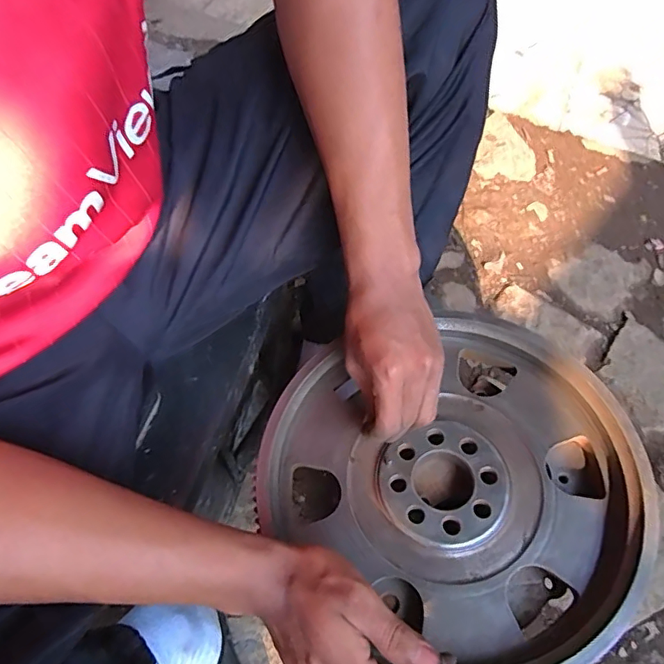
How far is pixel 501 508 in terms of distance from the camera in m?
0.408

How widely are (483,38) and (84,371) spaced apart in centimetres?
44.1

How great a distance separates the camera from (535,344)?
44.9 cm

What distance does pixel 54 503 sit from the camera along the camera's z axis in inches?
10.24

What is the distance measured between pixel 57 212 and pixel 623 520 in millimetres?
437

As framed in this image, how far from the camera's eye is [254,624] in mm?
575

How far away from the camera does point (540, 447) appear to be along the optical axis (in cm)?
42.9

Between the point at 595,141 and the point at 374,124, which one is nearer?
the point at 374,124

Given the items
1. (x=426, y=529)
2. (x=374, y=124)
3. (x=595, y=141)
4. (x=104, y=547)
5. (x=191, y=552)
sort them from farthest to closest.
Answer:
(x=595, y=141)
(x=426, y=529)
(x=374, y=124)
(x=191, y=552)
(x=104, y=547)

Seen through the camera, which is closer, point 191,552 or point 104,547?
point 104,547

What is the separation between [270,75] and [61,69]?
0.759ft

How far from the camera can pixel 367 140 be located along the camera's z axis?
359mm

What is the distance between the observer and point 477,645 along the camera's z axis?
35.1 cm

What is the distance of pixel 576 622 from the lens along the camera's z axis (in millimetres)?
353

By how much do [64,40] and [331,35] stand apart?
171mm

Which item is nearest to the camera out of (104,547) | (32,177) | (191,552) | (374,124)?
(32,177)

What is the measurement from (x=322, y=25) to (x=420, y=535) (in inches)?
14.62

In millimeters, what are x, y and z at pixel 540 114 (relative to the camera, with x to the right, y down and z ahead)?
(426, -441, 1083)

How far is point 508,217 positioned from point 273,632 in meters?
0.813

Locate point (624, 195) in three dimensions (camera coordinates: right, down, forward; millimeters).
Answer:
(550, -252, 983)

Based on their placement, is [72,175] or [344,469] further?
[344,469]

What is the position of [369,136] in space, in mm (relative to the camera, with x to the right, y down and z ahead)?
(25, -133, 358)

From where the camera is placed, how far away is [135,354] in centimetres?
38.9
